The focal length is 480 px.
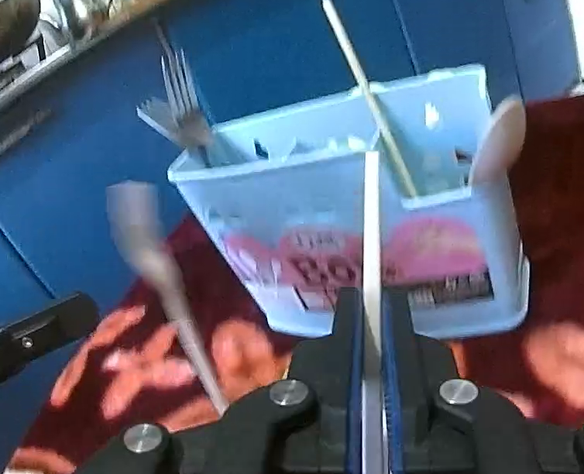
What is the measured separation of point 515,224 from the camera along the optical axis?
247mm

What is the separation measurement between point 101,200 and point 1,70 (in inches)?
14.99

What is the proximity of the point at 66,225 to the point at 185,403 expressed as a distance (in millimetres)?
485

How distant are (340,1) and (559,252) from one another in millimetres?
716

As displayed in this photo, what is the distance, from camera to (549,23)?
1203 mm

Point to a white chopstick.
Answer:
[372, 231]

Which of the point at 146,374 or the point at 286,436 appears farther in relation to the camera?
the point at 146,374

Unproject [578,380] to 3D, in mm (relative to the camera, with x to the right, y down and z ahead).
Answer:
(148, 82, 211)

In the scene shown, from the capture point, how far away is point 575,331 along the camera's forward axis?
235 millimetres

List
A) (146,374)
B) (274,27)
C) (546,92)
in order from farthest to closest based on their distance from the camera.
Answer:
1. (546,92)
2. (274,27)
3. (146,374)

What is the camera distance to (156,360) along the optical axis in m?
0.374

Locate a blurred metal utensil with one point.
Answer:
[169, 270]

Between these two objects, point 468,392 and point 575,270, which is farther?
point 575,270

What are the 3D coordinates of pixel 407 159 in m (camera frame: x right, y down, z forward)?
(0.069, -0.045, 0.274)

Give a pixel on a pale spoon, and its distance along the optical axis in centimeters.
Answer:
(502, 139), 17.2 centimeters

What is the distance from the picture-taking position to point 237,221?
28.1cm

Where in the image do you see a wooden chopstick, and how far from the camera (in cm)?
[369,99], 25.5 cm

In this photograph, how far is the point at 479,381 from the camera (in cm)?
24.4

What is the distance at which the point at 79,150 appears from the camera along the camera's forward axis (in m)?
0.673

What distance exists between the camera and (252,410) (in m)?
0.076

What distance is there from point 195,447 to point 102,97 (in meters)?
0.697
